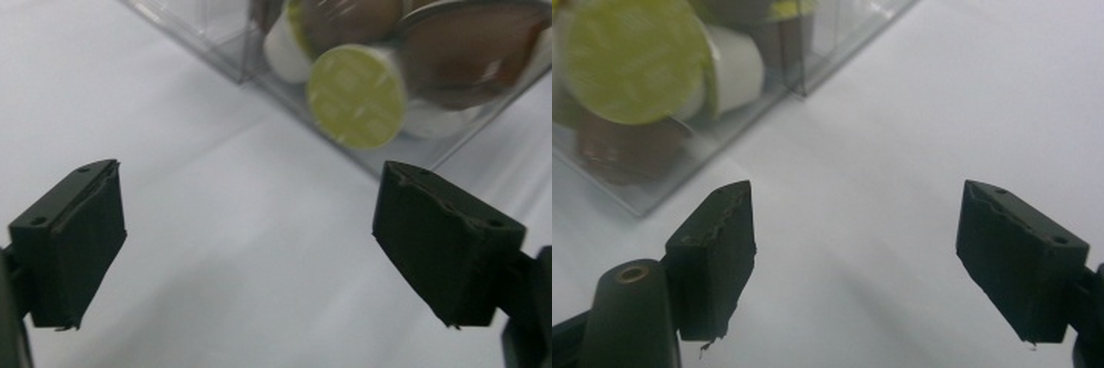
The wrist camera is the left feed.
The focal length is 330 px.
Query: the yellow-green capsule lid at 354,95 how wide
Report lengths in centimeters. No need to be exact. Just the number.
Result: 5
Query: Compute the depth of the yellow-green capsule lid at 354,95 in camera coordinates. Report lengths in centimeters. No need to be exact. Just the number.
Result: 16
